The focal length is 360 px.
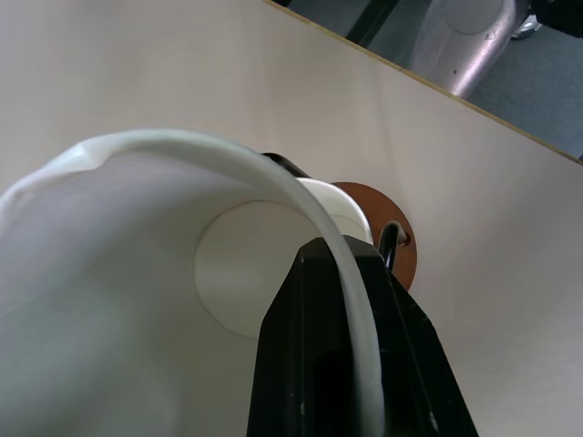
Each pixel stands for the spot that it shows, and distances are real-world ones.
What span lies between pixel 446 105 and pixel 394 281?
232mm

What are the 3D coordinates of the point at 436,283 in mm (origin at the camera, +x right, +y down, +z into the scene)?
(101, 45, 251)

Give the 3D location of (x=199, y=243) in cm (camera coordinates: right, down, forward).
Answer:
(-3.3, 0.9, 13.0)

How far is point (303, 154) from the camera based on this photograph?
28.5cm

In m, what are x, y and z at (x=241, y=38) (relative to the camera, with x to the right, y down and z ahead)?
(-0.043, -0.157, 0.308)

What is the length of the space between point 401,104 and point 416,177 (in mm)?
56

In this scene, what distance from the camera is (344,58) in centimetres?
27.9

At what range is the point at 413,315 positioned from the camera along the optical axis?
0.062m

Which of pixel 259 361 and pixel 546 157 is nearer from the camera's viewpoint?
pixel 259 361

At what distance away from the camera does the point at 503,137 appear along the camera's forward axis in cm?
24.5

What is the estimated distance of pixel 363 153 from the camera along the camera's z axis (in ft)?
0.889

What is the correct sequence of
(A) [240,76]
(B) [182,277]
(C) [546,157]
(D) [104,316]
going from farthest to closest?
1. (A) [240,76]
2. (C) [546,157]
3. (B) [182,277]
4. (D) [104,316]

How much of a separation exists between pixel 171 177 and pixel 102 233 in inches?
0.89

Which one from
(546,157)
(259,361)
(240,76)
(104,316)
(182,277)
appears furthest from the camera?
(240,76)

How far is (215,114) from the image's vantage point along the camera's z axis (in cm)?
31.2

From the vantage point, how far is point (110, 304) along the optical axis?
10.0cm

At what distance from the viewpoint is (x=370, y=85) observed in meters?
0.272

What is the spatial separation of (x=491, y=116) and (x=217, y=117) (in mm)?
213

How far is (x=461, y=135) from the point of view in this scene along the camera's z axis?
252 millimetres

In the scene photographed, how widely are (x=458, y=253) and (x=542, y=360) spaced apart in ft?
0.279

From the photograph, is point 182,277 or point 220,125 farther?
point 220,125

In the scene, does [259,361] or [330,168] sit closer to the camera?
[259,361]

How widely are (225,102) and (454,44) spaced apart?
0.834ft
